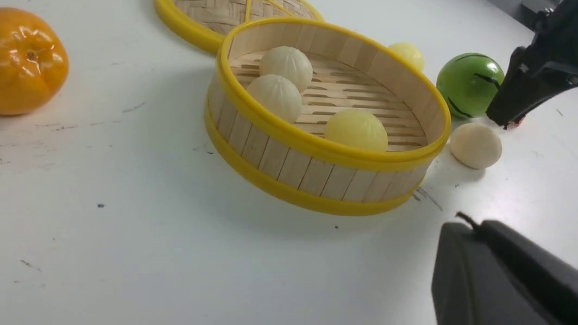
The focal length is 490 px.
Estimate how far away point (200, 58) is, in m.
0.526
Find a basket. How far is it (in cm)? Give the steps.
Position in the image: (341, 180)
Opposite edges: (214, 76), (432, 159)
Apparent span = sqrt((432 - 214)^2 + (159 - 76)^2) = 233 px
Physical span: about 19.2 cm
Depth = focal length * physical span / apparent span = 490 * 19.2 / 233 = 40.4 cm
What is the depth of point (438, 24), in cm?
83.8
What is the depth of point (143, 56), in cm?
49.8
